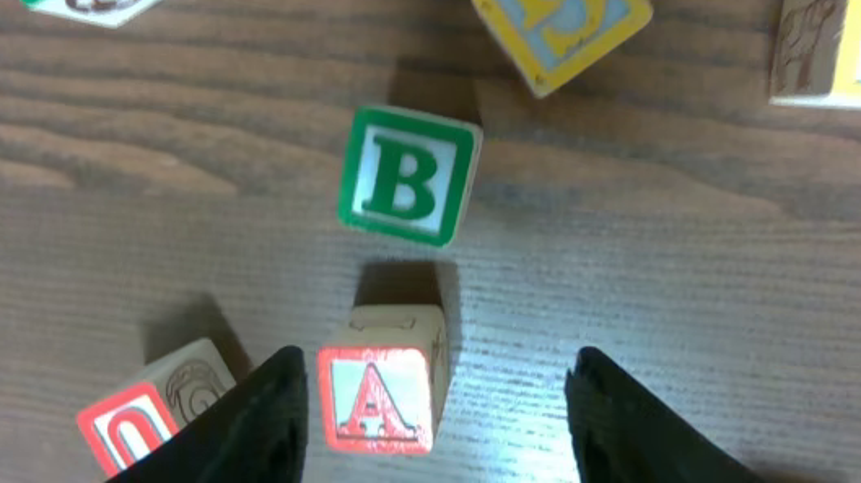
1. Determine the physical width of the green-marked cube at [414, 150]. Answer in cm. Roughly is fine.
Probably around 3 cm.
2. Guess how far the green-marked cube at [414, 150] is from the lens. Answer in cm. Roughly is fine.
13 cm from the camera.
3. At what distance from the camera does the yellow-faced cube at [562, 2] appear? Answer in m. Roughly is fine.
Maybe 0.12 m.
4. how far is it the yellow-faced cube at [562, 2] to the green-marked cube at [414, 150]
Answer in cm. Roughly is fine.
roughly 5 cm
